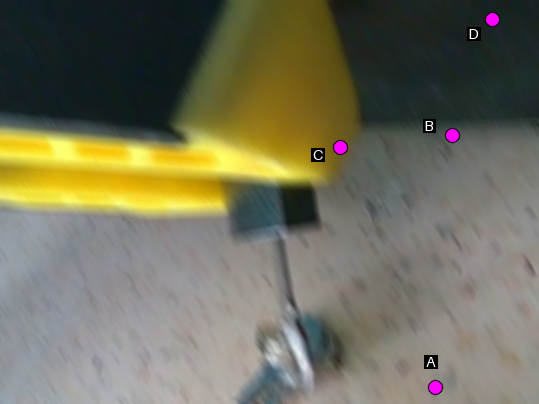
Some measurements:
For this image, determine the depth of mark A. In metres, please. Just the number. 0.11
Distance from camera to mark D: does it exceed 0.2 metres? No
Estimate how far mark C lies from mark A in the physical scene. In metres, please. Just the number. 0.05
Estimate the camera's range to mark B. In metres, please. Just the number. 0.14
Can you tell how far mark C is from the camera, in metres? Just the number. 0.09
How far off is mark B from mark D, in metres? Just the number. 0.05
